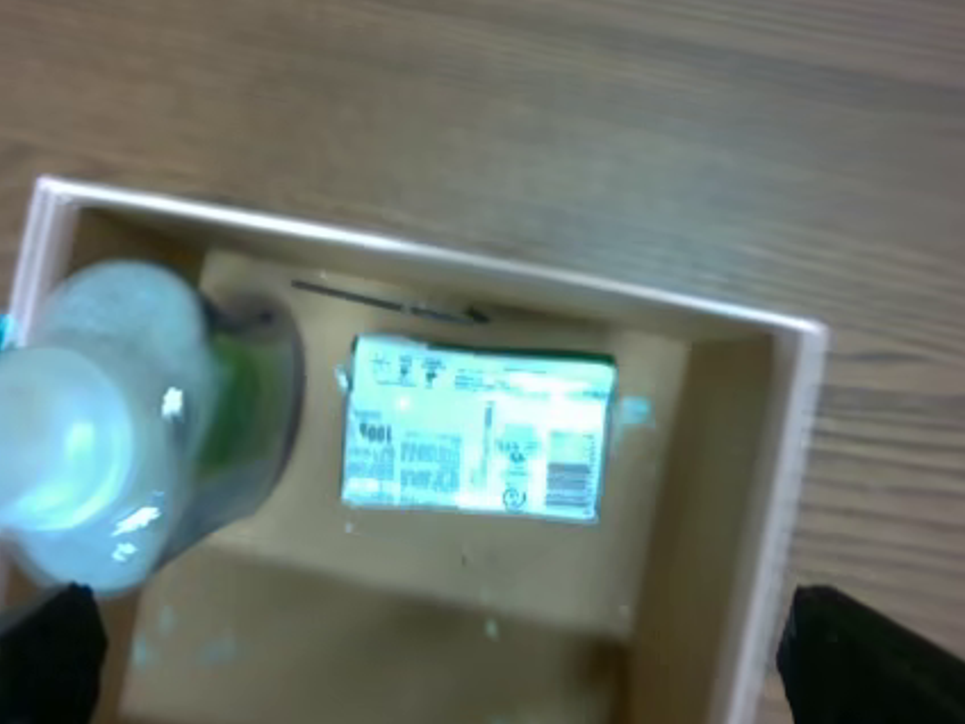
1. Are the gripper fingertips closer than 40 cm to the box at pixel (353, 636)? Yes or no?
yes
